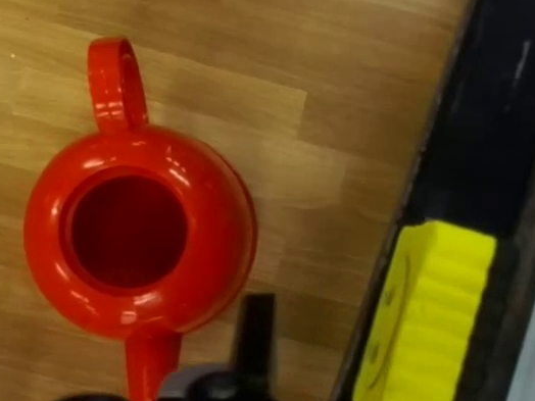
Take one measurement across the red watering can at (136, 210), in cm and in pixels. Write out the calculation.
True size ≈ 10.0 cm
Opposite edges: (39, 291), (211, 149)
Size in the image = √((211 - 39)² + (291 - 149)²) = 223 px
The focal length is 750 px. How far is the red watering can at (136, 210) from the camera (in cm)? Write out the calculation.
Distance = focal length · true size / size in the image = 750 · 10.0 / 223 = 33.6 cm
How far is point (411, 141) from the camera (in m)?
0.424
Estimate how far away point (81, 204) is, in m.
0.337
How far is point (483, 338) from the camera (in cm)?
21.1
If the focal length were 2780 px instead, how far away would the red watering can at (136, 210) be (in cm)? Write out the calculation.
Distance = focal length · true size / size in the image = 2780 · 10.0 / 223 = 124.7 cm
